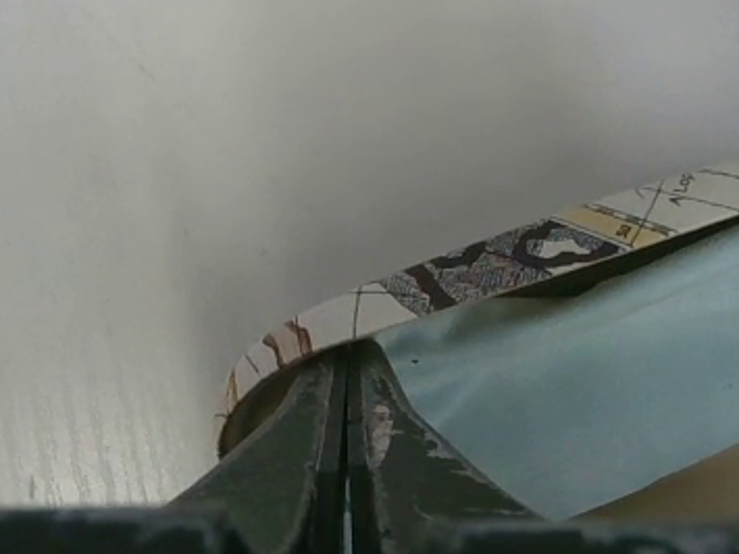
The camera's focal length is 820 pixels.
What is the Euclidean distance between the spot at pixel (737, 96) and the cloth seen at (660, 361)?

2.9 inches.

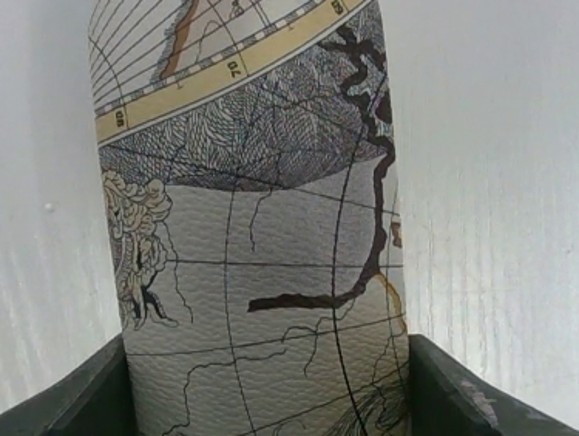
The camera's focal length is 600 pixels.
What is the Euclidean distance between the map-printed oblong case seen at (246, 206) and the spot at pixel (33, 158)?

2.7 inches.

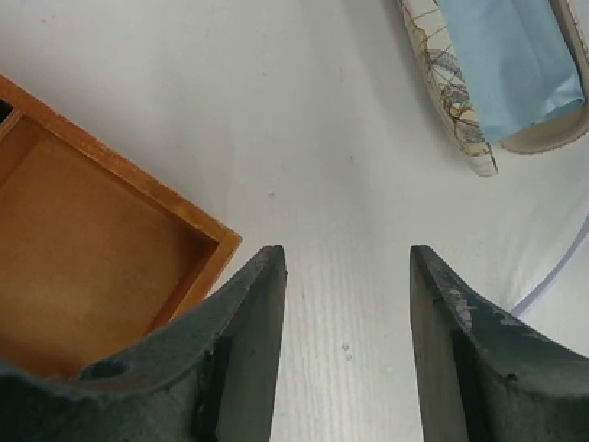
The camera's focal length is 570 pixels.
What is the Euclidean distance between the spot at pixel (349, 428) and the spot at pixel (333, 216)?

4.0 inches.

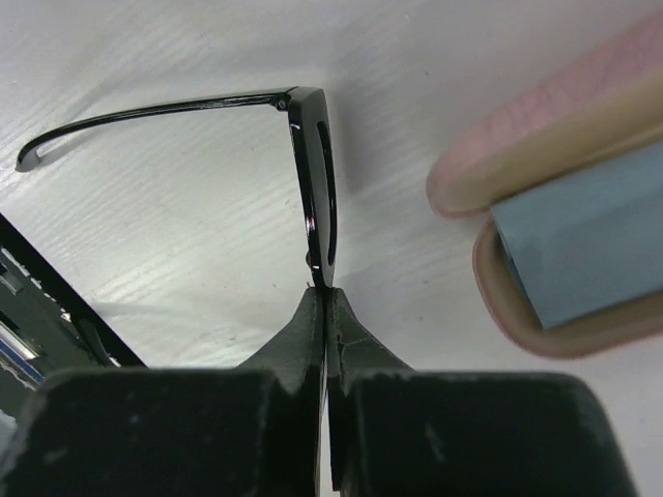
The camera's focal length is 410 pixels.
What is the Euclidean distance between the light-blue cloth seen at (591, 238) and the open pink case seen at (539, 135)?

2.3 inches.

